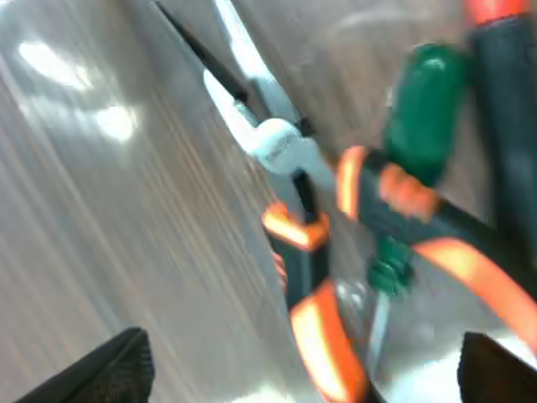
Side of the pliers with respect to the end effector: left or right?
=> Confirmed: right.
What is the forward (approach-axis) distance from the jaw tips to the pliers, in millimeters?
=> Around 27 mm forward.
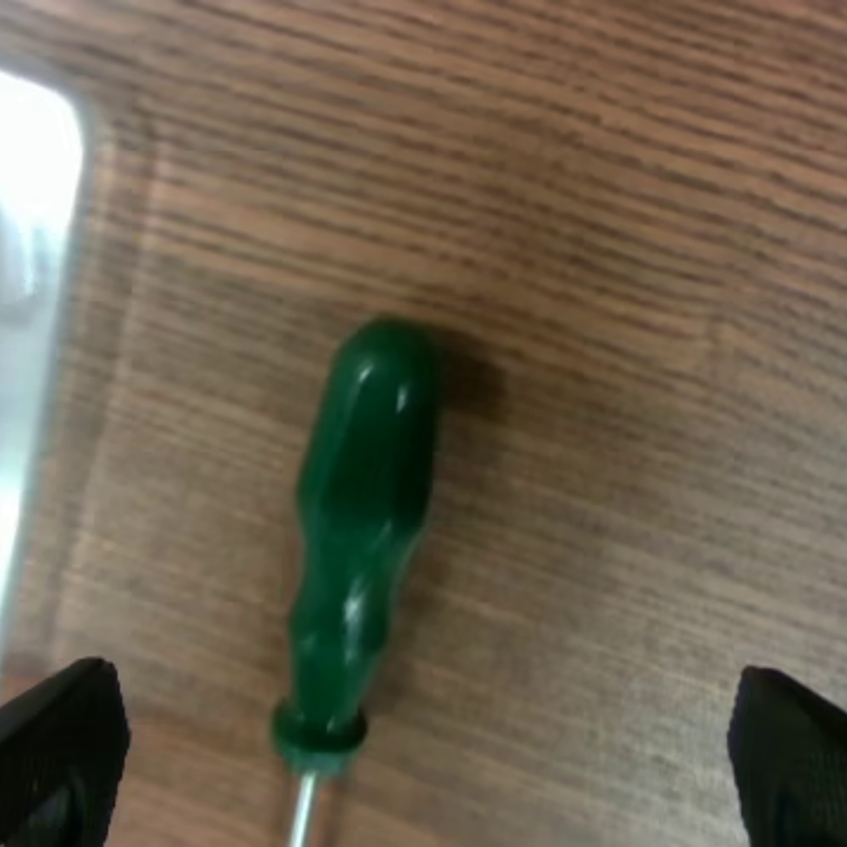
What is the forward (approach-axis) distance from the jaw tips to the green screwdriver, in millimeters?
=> Around 21 mm forward.
